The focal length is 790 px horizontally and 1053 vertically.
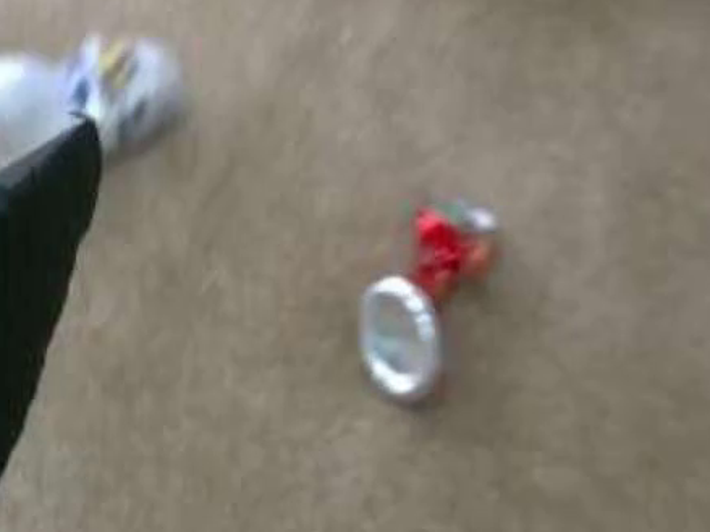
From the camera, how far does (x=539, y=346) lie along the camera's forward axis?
46.7cm

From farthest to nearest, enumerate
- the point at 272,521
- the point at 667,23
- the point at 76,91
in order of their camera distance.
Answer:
the point at 667,23 → the point at 76,91 → the point at 272,521

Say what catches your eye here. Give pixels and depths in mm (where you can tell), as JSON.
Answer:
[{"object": "crushed red can", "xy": [424, 299]}, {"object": "crumpled wrapper", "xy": [52, 91], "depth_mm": 498}]

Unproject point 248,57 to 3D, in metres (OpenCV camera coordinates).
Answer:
(-0.084, -0.124, 0.601)

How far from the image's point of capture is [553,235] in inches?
20.23

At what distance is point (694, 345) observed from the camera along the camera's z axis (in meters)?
0.471

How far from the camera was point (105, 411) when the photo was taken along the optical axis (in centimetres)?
43.9

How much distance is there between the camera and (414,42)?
24.26 inches

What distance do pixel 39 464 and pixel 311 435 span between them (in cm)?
14.4

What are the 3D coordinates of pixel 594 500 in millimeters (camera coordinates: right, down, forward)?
(125, 91, 418)

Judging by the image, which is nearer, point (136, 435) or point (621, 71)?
point (136, 435)

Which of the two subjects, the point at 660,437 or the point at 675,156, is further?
the point at 675,156

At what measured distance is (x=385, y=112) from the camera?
57.1 cm

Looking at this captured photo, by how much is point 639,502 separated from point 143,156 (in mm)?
355

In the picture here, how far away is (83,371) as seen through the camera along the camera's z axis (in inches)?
17.78

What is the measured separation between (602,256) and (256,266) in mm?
223

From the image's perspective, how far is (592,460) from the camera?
43.1cm

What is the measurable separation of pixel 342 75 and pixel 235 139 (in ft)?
0.315
